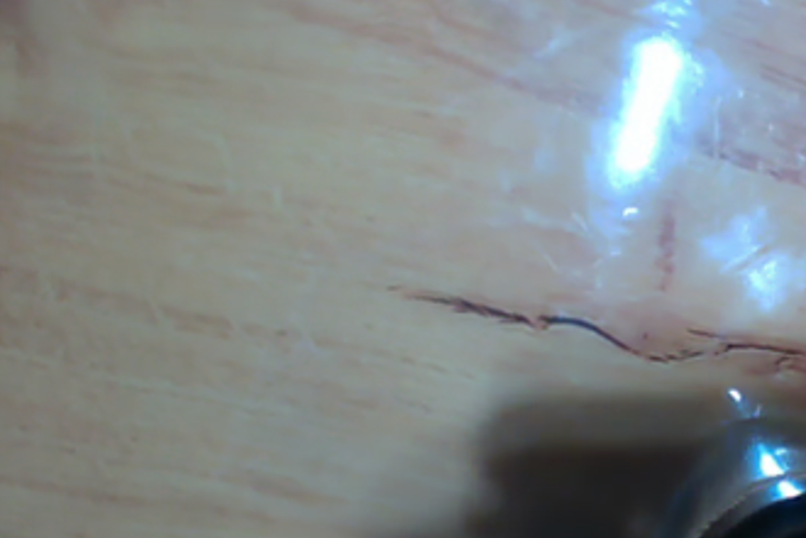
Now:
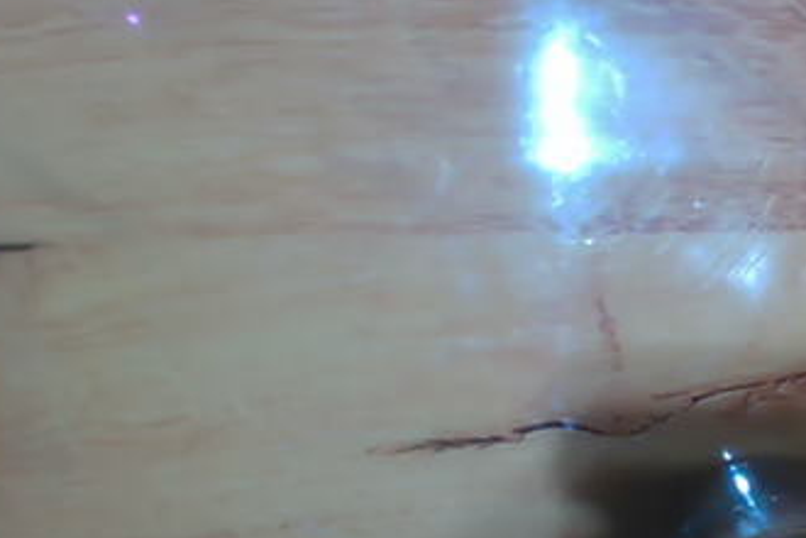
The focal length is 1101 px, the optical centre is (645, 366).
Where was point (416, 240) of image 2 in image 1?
[509, 93]
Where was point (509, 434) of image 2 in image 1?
[534, 318]
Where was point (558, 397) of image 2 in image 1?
[594, 297]
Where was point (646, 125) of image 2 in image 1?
[772, 57]
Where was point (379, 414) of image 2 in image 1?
[414, 253]
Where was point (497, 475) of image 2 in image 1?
[509, 354]
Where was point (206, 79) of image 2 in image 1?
out of view
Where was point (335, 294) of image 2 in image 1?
[411, 119]
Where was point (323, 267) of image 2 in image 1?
[408, 88]
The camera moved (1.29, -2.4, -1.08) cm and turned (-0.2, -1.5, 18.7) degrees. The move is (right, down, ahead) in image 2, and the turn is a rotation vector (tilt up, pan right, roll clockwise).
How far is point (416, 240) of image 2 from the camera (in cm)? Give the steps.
Same point in image 1: (509, 93)
Lens distortion: small
With the camera's turn undone = (509, 93) rotated by (0.2, 1.5, -18.7) degrees = (457, 143)
Shift in y = 143 - 240 = -97 px
Pixels from centre = 143 - 366 = -223 px
Depth = (focal length * move down - pixels from centre * move ahead) / shift = (1101 * (-2.4) - (-223) * (-1.08)) / (-97) = (-2642.4 - 240.84) / (-97) = -2883.24 / (-97) = 29.7 cm
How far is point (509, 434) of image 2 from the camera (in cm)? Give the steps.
Same point in image 1: (534, 318)
Lens distortion: small
With the camera's turn undone = (534, 318) rotated by (0.2, 1.5, -18.7) degrees = (552, 348)
Shift in y = 348 - 434 = -86 px
Pixels from centre = 348 - 366 = -18 px
Depth = (focal length * move down - pixels from centre * move ahead) / shift = (1101 * (-2.4) - (-18) * (-1.08)) / (-86) = (-2642.4 - 19.44) / (-86) = -2661.84 / (-86) = 31.0 cm
